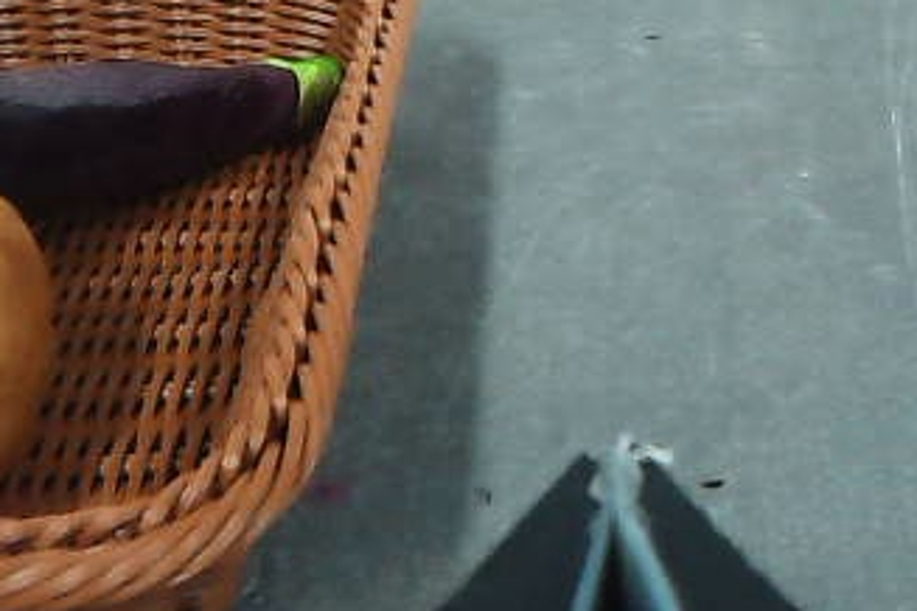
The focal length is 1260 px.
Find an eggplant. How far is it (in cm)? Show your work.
Position in the image: (105, 130)
Edge pixels: (49, 65), (55, 208)
Apparent size = sqrt((55 - 49)^2 + (208 - 65)^2) = 143 px
True size: about 3.9 cm
Depth = focal length * true size / apparent size = 1260 * 3.9 / 143 = 34.4 cm
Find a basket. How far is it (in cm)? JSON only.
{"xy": [203, 295], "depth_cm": 33.0}
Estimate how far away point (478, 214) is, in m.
0.389
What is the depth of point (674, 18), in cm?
51.1
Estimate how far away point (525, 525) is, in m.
0.109
